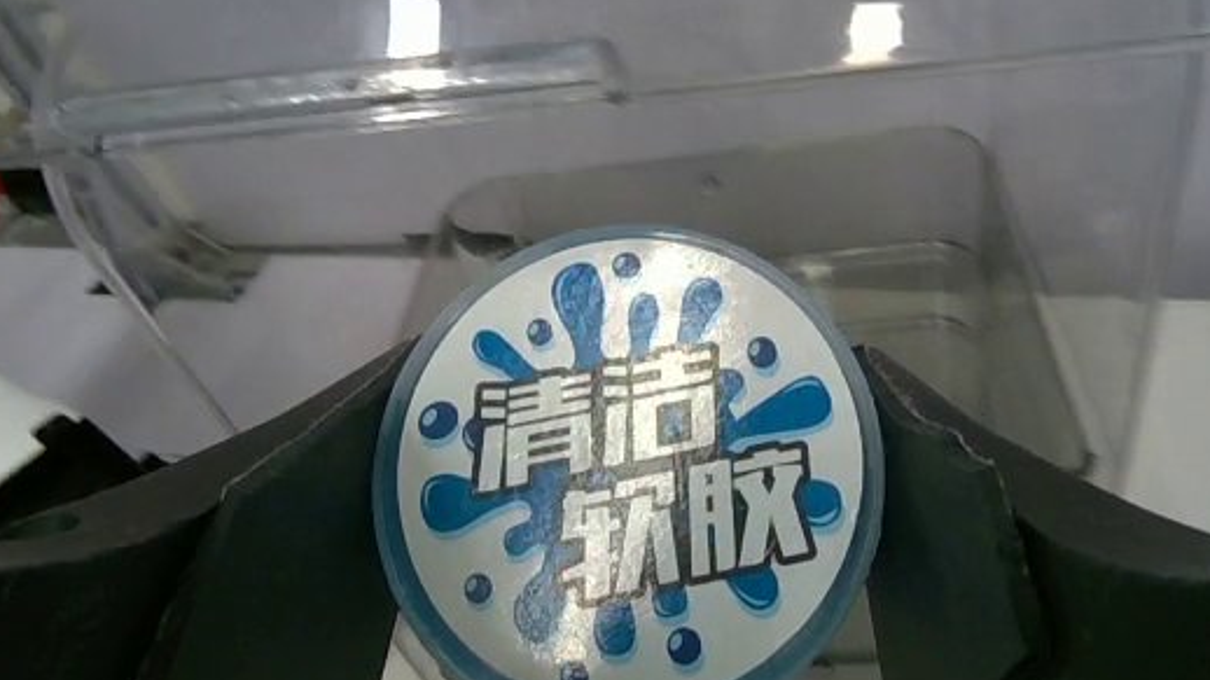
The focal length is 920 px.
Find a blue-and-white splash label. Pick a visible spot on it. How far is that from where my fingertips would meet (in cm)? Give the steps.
Where the fingertips would meet: at (644, 363), depth: about 14.9 cm
Blue-and-white splash label: at (627, 468), depth: about 10.9 cm
Ahead = object depth - fingertip depth = 10.9 - 14.9 = -4.0 cm
Right of the fingertips: about 0.0 cm
Down from the fingertips: about 0.8 cm
Distance = sqrt(ahead^2 + right^2 + down^2) = sqrt((-4.0)^2 + 0.0^2 + 0.8^2) = 4.1 cm
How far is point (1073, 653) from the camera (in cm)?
6.2
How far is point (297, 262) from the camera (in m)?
0.71
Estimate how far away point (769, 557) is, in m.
0.10
